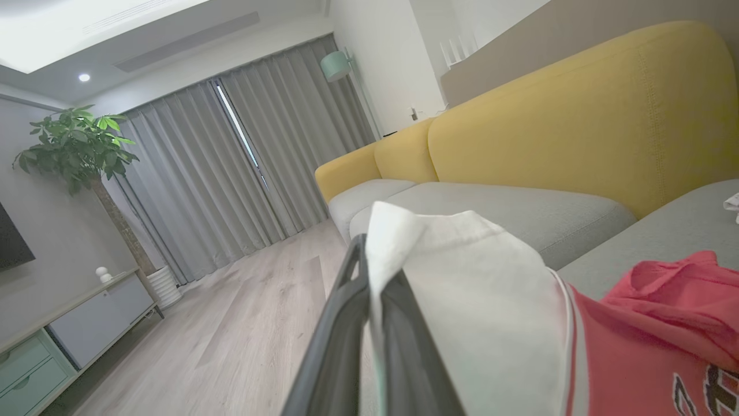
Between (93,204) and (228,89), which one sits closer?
(93,204)

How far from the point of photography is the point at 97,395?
1.478m

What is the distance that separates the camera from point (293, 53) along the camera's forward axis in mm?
3223

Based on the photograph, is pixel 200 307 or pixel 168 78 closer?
pixel 200 307

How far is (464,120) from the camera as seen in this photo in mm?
1191

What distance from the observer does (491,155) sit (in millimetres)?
1094

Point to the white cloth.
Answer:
(462,278)

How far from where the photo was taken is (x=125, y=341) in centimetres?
216.6

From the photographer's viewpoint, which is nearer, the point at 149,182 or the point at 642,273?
the point at 642,273

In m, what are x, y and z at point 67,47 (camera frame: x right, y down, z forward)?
(-2.441, -1.404, 2.105)

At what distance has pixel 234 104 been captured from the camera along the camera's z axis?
3.173 metres

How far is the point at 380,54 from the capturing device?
233.7cm

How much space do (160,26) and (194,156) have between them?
49.90 inches

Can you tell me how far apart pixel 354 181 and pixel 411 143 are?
41.45 inches

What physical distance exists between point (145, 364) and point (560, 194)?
2254 mm

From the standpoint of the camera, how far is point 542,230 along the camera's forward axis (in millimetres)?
617

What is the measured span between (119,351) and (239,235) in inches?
63.90

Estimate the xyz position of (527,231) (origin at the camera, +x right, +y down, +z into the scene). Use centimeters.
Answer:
(35.8, 2.4, 63.2)
